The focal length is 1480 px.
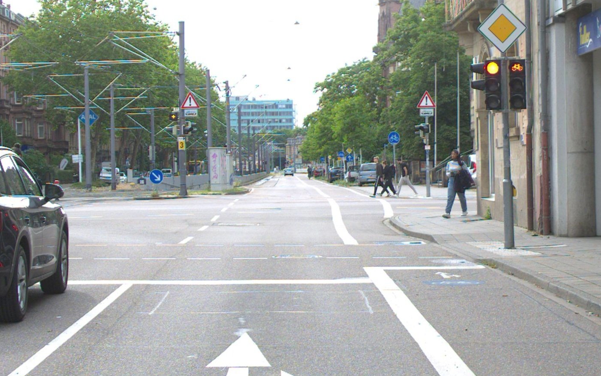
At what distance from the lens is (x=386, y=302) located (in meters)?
15.6

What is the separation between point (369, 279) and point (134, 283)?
9.44 ft

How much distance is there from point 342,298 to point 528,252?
7393mm

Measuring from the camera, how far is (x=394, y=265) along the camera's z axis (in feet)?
67.0

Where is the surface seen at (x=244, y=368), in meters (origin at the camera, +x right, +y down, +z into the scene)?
(-0.41, 1.33, 10.88)

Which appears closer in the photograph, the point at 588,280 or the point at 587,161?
the point at 588,280

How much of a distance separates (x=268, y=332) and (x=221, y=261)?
8.51 meters

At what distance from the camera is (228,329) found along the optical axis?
13.3m

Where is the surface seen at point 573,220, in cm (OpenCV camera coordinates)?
(485, 56, 2620)

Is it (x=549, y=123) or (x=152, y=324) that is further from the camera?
(x=549, y=123)

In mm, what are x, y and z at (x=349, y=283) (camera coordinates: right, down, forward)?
(588, 1129, 17667)

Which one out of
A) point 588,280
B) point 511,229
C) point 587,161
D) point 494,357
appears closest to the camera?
point 494,357

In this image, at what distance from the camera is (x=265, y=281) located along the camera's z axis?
18.0 m

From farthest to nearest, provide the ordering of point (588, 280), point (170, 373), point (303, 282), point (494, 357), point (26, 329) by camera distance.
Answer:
point (303, 282) → point (588, 280) → point (26, 329) → point (494, 357) → point (170, 373)

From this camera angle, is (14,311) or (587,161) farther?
(587,161)

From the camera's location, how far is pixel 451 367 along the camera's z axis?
10.9 meters

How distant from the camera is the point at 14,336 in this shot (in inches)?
503

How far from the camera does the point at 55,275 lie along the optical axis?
15.0 m

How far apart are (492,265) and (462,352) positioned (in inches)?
335

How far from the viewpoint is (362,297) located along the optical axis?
15.9 metres

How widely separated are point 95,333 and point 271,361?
2366mm

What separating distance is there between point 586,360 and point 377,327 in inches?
106

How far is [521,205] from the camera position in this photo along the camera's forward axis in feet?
100
